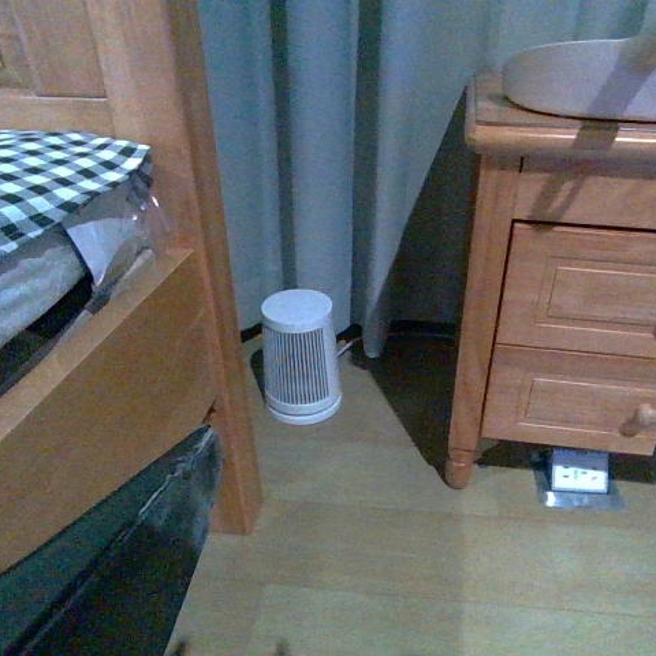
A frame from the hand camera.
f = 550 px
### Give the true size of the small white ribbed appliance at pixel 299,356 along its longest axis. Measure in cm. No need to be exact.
About 21 centimeters.

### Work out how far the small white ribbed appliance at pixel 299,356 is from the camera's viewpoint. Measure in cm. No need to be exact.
Depth: 83 centimeters.

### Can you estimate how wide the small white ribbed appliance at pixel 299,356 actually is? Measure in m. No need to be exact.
I'd say 0.12 meters.

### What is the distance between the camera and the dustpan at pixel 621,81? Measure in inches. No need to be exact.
The dustpan at pixel 621,81 sits about 19 inches away.

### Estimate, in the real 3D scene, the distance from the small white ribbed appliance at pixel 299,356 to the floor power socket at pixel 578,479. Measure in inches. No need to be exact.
Just about 17 inches.

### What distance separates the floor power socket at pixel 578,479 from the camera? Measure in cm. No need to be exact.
It's about 73 centimeters away.

